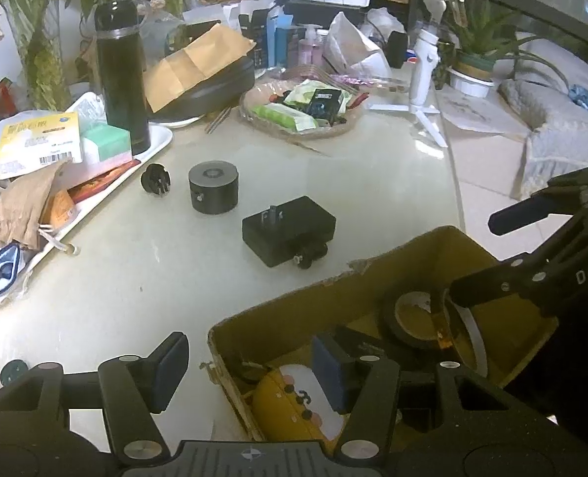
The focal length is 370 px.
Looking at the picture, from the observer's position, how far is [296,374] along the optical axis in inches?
8.81

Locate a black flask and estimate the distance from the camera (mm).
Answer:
(121, 77), 437 mm

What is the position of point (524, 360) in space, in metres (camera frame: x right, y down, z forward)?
(0.172, 0.085, 0.221)

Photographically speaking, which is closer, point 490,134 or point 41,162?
point 41,162

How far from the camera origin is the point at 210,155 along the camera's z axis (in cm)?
52.8

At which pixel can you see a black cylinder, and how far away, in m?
[214,187], 0.395 m

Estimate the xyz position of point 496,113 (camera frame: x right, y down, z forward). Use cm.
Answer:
(91.2, -55.8, 138.6)

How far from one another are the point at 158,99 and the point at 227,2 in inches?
22.32

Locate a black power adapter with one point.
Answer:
(288, 230)

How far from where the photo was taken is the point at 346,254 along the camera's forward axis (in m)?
0.385

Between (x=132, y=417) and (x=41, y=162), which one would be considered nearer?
(x=132, y=417)

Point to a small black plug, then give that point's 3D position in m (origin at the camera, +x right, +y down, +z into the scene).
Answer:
(154, 178), at (-0.169, -0.075, 0.424)

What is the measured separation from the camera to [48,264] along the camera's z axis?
1.095 feet

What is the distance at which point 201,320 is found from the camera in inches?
12.00

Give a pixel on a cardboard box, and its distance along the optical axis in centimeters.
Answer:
(283, 310), 24.1 centimeters

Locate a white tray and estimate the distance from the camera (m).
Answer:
[154, 150], 0.492 m

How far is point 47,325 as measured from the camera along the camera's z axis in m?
0.276

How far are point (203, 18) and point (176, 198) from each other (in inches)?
21.42

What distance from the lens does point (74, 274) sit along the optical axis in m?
0.328

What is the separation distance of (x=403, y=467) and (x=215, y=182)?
37.8 cm

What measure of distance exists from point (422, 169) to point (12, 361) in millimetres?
584

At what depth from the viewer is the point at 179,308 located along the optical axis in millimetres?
313

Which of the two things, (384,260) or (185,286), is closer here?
(384,260)
